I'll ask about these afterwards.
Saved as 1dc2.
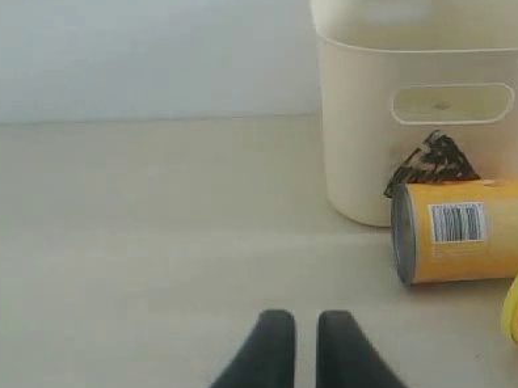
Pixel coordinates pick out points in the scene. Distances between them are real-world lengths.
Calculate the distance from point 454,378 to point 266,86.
~0.405 metres
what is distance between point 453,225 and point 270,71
~0.336 metres
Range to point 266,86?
~0.685 metres
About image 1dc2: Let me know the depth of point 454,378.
~0.362 metres
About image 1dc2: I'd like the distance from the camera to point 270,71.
~0.676 metres
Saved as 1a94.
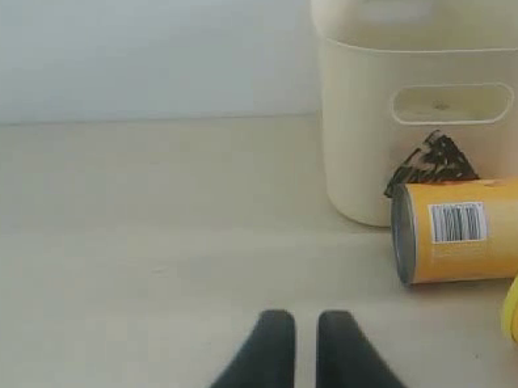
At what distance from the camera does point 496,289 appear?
~0.427 metres
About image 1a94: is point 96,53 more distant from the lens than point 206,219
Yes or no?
Yes
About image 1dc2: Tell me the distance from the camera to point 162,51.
~0.666 metres
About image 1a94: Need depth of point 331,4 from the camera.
~0.608 metres
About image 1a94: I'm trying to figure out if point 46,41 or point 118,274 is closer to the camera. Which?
Point 118,274
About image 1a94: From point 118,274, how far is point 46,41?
~0.303 metres
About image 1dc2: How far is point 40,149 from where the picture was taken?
~0.655 metres
